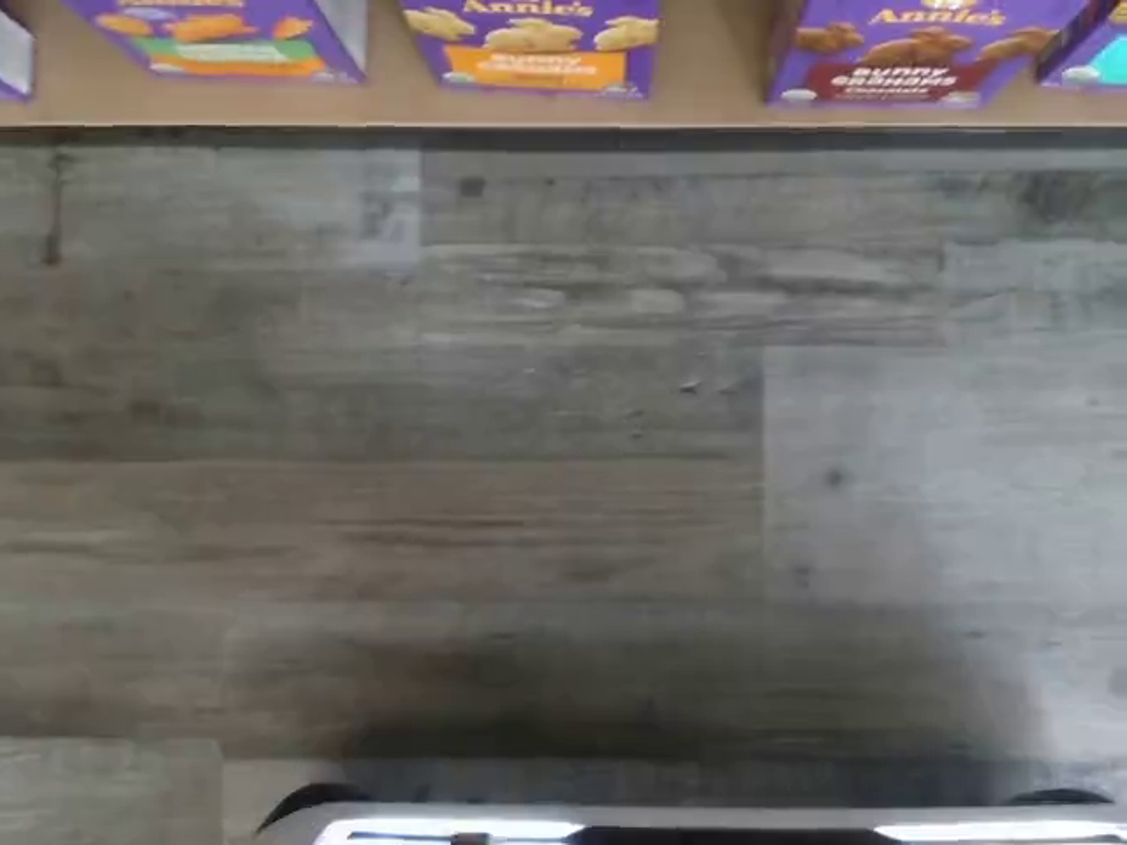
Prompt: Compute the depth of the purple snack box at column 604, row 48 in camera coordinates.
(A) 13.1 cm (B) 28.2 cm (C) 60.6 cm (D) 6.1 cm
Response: C

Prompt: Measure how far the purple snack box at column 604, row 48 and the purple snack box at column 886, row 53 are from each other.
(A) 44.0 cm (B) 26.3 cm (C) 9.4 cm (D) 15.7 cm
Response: D

